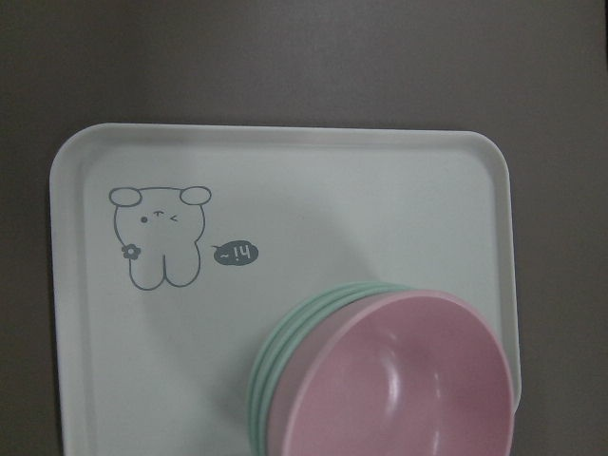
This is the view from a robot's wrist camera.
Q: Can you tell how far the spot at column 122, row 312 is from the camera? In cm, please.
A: 28.0 centimeters.
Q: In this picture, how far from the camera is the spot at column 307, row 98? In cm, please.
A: 32.3 centimeters.
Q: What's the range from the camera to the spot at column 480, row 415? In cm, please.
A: 30.3 centimeters.
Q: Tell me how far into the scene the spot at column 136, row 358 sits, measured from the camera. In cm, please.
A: 28.2 centimeters.
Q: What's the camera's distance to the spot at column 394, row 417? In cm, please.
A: 31.5 centimeters.
